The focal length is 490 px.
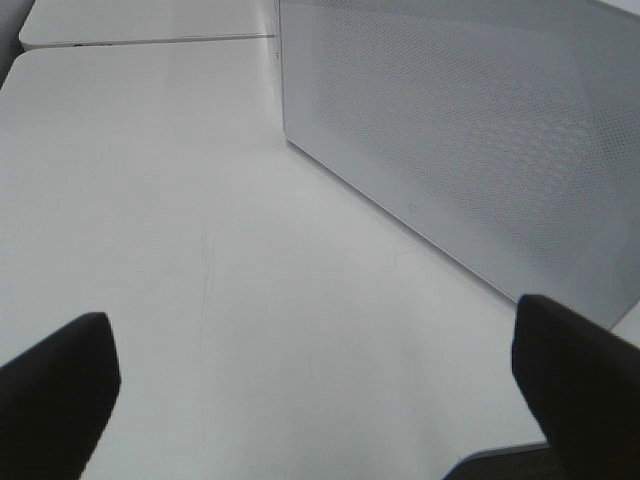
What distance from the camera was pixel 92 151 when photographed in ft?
1.811

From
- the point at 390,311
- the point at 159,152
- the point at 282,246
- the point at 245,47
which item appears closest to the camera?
the point at 390,311

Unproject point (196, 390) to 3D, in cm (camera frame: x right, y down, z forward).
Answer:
(-9.0, 12.8, 36.9)

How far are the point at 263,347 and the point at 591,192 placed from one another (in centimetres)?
25.6

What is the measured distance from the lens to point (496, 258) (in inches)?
15.72

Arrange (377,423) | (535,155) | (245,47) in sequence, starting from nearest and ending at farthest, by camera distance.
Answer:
(535,155) → (377,423) → (245,47)

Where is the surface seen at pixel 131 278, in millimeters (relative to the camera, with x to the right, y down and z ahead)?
(-164, 53, 437)

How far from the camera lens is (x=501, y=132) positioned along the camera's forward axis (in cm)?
32.9

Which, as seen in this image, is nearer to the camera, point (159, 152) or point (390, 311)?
point (390, 311)

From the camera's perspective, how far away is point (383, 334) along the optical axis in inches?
15.70

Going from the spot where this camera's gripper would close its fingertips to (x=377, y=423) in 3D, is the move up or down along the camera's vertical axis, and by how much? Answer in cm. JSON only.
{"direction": "down", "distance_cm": 11.4}

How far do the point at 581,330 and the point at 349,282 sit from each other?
1.105 ft

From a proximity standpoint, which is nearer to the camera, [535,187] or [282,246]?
[535,187]

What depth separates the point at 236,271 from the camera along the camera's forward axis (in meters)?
0.442

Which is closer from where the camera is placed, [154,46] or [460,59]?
[460,59]

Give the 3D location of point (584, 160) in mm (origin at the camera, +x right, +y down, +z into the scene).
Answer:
(157, -34, 293)

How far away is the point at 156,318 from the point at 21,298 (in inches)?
4.71

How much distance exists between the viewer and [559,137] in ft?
0.981

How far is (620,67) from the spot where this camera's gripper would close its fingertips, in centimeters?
23.0

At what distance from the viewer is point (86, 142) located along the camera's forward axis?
1.846ft

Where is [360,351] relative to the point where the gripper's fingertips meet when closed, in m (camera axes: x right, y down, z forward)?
(0.033, 0.073, 0.268)

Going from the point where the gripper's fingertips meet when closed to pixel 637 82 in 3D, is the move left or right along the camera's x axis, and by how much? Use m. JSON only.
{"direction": "right", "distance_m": 0.161}

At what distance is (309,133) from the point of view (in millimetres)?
515

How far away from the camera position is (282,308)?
1.363ft

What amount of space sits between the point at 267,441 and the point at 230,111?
0.389m

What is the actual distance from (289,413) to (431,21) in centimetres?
28.8
